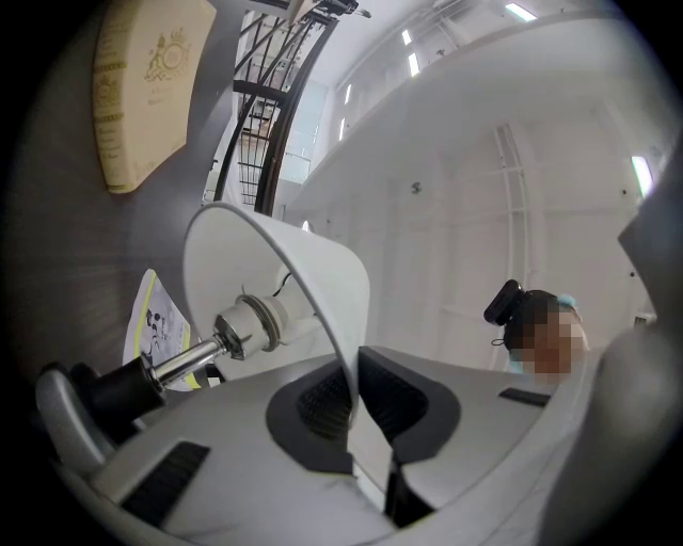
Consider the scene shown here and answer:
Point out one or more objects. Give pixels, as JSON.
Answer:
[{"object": "shade", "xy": [320, 266]}]

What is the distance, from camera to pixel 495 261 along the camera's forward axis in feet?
5.00
